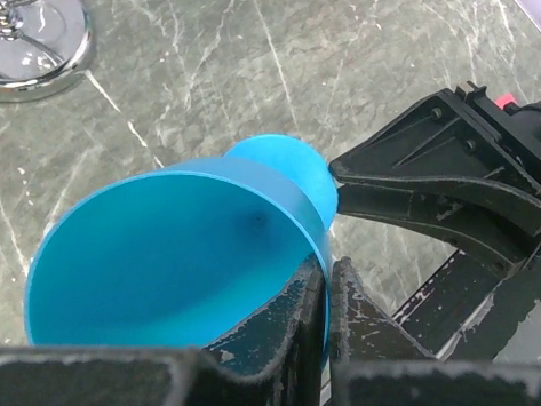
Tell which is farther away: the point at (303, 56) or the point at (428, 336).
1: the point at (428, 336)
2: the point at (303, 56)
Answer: 2
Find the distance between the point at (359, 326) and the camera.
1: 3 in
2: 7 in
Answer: 1
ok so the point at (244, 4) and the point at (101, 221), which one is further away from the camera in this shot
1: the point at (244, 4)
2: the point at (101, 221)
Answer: 1
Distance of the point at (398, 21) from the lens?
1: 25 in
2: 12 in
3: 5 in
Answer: 1
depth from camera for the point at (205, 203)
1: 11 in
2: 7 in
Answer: 2
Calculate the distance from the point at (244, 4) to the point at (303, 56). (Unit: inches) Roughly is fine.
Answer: 4 in
